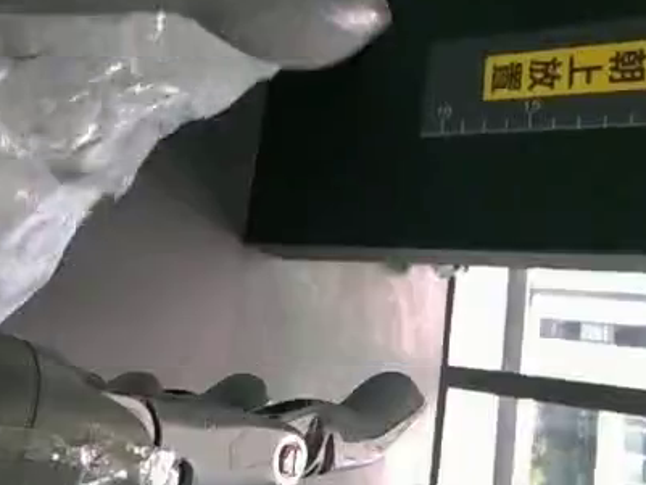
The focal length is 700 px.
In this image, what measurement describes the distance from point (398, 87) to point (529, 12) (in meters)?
0.064

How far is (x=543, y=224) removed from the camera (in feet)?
0.952

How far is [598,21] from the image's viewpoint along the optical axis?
29.3cm

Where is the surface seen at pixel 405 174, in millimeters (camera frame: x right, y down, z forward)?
(36, -31, 321)

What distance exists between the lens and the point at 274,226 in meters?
0.353

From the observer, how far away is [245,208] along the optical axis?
360 millimetres

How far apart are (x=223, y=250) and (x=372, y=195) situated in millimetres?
79

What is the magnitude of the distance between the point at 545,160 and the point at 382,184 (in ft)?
0.234

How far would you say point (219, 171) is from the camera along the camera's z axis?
0.341 metres

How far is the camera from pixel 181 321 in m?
0.318

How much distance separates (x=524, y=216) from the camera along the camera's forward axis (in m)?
0.294

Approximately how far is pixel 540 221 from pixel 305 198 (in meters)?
0.111

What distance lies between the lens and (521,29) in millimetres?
308

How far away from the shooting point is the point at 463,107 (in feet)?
1.028

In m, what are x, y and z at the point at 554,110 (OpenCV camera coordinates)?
(0.093, -0.054, 0.294)

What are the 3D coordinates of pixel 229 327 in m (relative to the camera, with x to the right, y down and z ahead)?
(-0.048, 0.043, 0.353)

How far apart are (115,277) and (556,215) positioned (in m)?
0.178

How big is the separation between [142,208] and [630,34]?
8.24 inches
